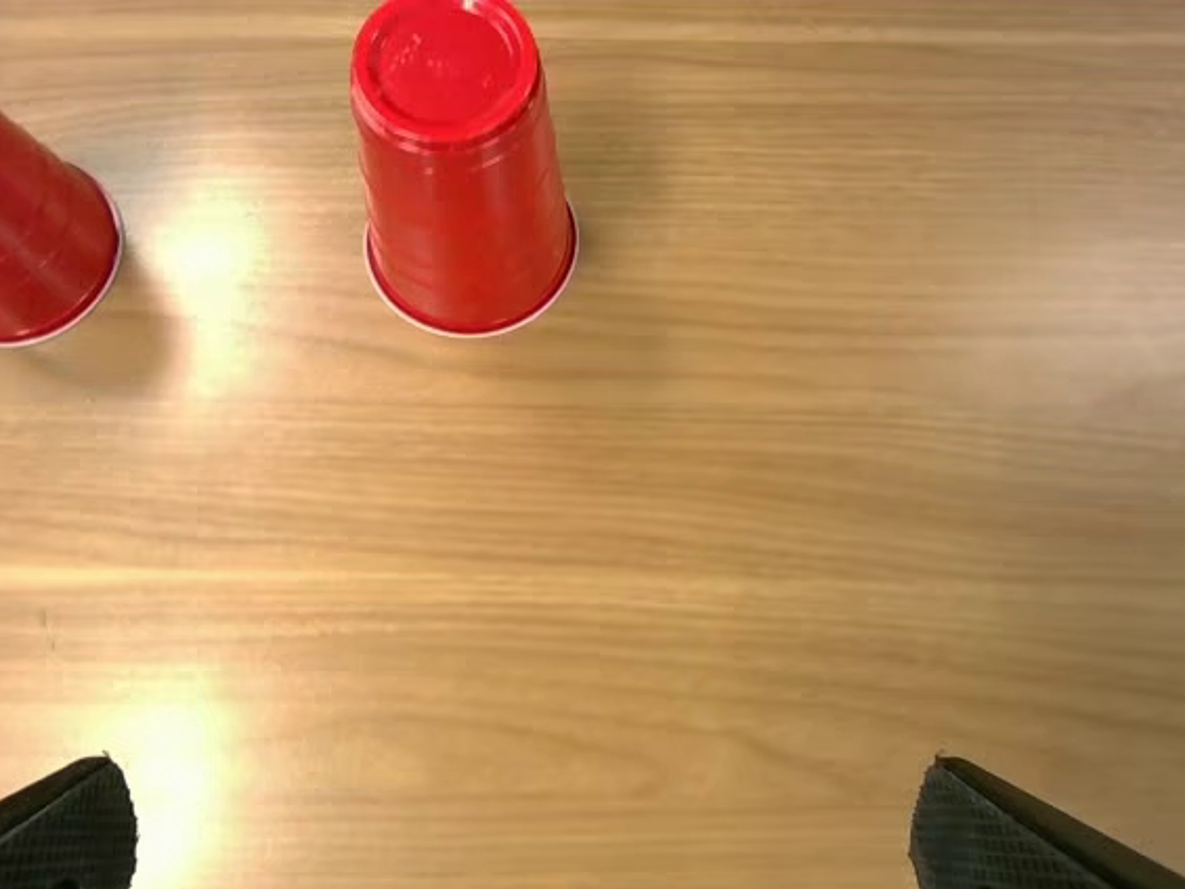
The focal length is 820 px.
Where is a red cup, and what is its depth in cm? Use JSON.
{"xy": [470, 240], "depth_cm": 30.3}
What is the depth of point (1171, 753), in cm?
32.4
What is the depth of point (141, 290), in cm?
37.0
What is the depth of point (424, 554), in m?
0.34
